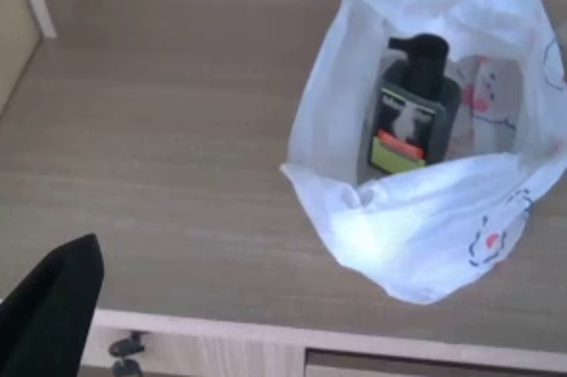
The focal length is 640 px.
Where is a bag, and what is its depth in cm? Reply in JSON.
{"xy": [418, 227], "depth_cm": 43.8}
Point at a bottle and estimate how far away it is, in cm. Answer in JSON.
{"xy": [421, 95], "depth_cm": 49.5}
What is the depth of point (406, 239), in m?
0.442
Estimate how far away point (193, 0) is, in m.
0.725
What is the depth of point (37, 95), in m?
0.635
